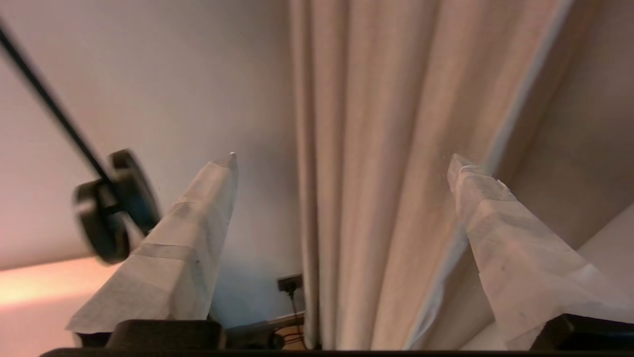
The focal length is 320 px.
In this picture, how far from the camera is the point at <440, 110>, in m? about 0.243 meters
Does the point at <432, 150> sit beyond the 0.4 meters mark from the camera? no
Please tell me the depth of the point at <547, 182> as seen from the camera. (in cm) about 26.6 centimeters
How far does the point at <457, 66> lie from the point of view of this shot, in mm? about 219 millimeters
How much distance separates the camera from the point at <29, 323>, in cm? about 72.7 centimeters
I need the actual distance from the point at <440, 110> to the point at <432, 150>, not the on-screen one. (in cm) about 3.6 centimeters
